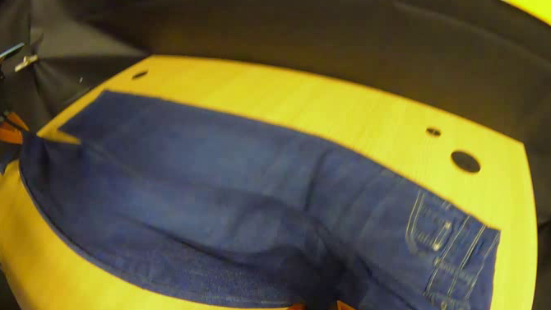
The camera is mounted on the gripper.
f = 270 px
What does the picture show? A pair of dark blue jeans lies on a yellowish wooden tabletop.
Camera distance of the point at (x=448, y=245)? About 22.2 centimetres.
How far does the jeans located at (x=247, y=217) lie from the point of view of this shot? About 27.2 centimetres.
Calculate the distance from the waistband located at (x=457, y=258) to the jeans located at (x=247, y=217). About 23.4 centimetres.
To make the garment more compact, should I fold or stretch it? Fold
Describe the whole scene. Dark blue jeans with pale stitching are laid across a yellowish wooden tabletop, with the waist at the right and the legs reaching to the left. The tabletop has a few dark round holes, and dark material surrounds it at the back. Small orange parts show at the left and bottom edges.
